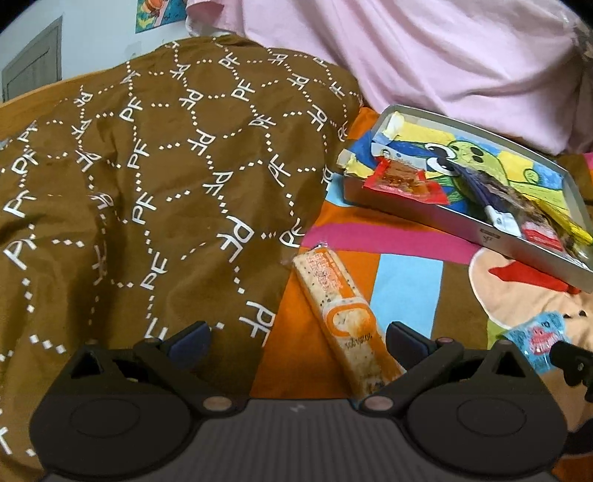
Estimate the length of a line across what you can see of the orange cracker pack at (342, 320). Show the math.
Real span ≈ 3.6 cm
Edge pixels: (322, 330), (369, 308)
Span in pixels = √((369 − 322)² + (330 − 308)²) = 52 px
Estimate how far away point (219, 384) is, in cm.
15.0
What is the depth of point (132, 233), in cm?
21.4
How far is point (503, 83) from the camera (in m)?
0.327
